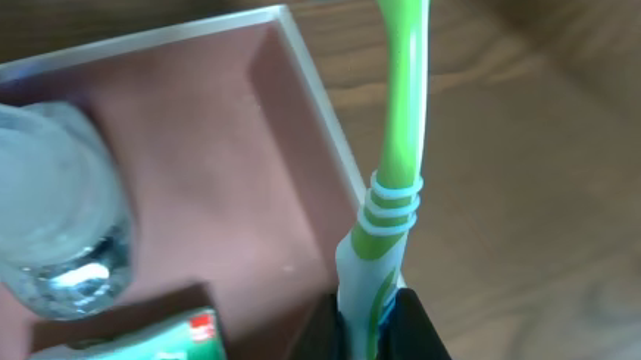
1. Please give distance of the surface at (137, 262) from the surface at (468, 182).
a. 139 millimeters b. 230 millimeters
b.
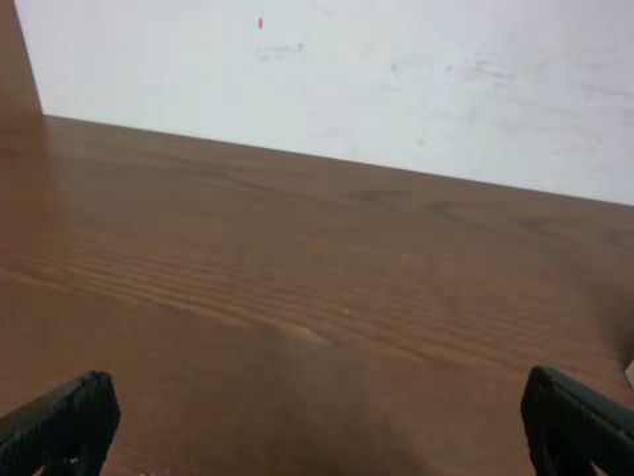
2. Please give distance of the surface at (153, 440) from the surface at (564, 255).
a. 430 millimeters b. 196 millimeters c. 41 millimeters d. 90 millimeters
a.
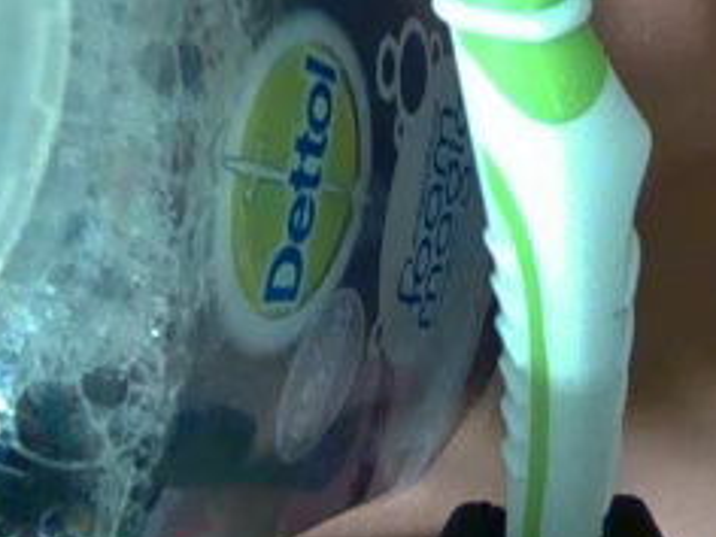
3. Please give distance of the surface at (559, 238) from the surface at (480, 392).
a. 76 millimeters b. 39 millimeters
a.
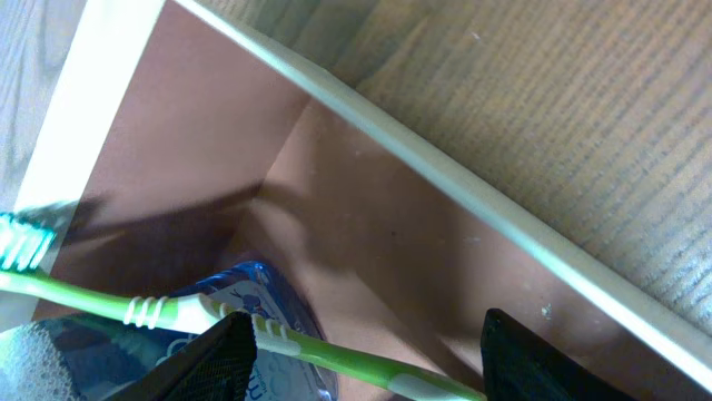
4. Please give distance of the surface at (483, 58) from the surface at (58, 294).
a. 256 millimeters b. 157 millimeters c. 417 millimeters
b.
